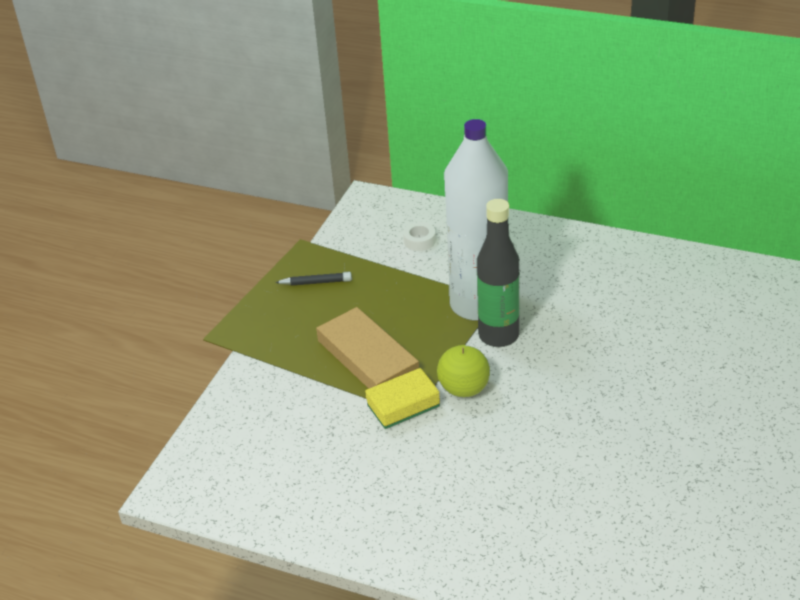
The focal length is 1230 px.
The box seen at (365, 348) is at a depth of 175cm.
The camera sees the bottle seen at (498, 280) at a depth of 170cm.
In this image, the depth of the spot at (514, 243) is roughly 196cm.
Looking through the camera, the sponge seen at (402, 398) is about 167cm away.
